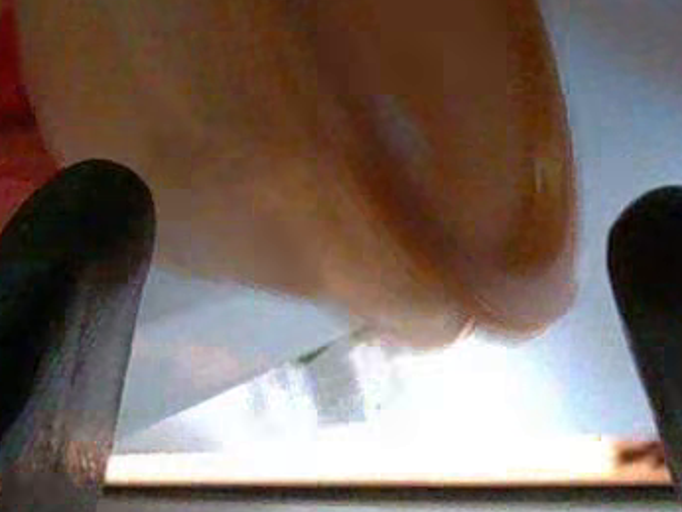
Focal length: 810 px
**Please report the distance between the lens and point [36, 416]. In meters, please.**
That's 0.065 meters.

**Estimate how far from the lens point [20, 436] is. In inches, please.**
Close to 2.5 inches.

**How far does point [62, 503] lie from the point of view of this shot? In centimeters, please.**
I'd estimate 7.2 centimeters.

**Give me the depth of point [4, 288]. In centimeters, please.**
It's about 7.0 centimeters away.

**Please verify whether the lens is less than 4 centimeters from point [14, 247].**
no

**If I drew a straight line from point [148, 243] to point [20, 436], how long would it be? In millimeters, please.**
Approximately 39 millimeters.

